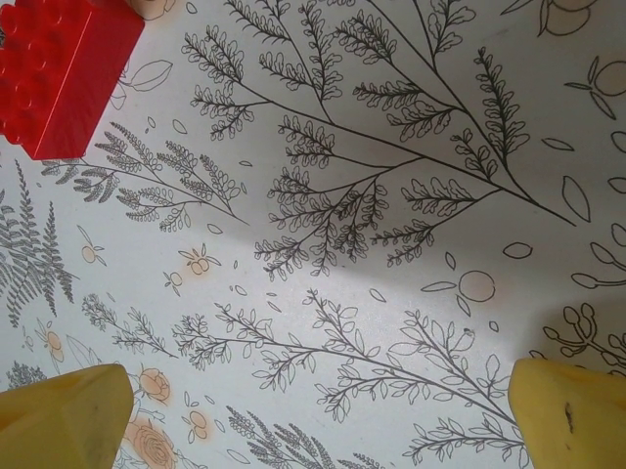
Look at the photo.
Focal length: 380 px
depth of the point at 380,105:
0.101 m
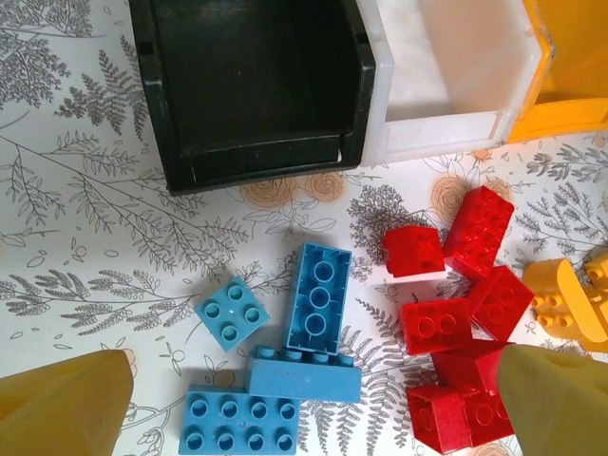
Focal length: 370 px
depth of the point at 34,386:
0.072 m
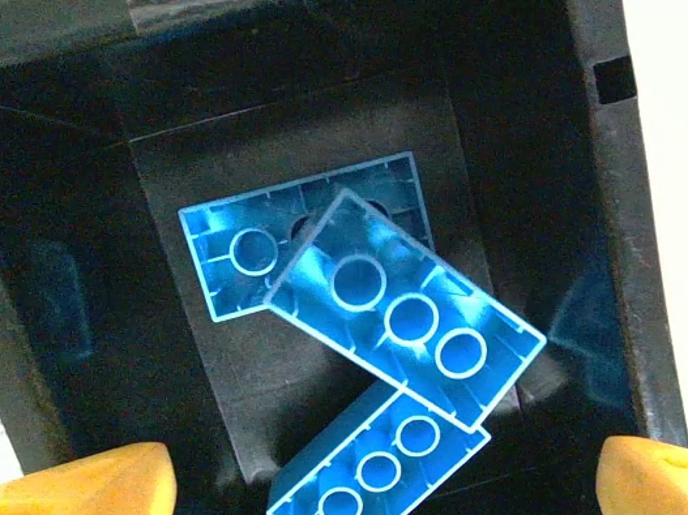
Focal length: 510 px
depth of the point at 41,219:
0.103 m
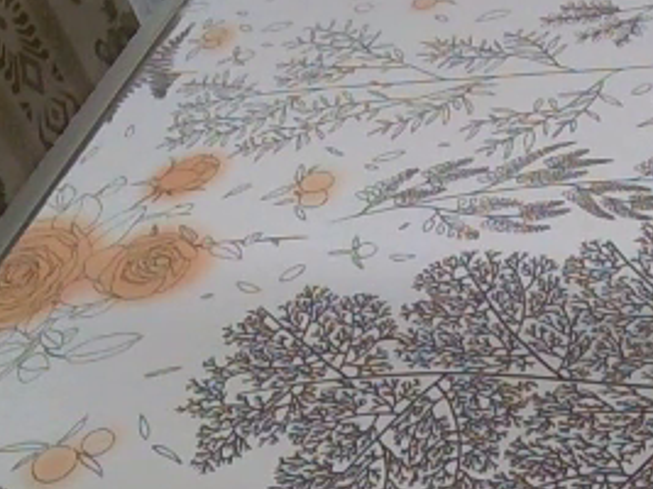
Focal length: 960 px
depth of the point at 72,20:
0.465 m
